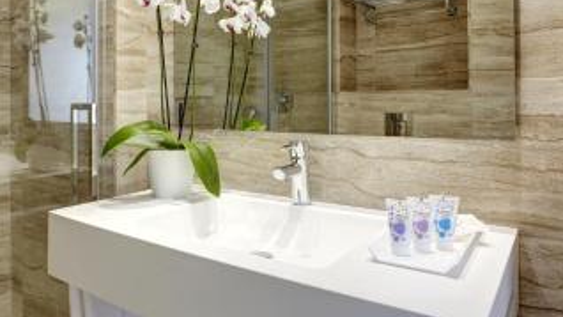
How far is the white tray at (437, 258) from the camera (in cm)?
78.8
